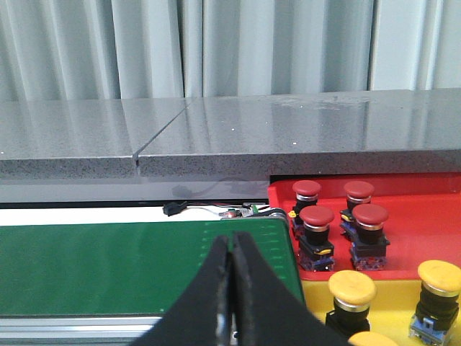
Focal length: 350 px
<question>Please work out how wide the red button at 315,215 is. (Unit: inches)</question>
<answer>1.5</answer>
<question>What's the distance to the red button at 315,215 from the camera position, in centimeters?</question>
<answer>40.0</answer>
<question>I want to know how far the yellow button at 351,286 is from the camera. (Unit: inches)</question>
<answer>11.5</answer>
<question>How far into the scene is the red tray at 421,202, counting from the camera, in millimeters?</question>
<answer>565</answer>
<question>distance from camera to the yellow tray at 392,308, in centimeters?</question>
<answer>36.3</answer>
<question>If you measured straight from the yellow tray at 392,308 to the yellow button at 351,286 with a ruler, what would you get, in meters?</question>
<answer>0.109</answer>
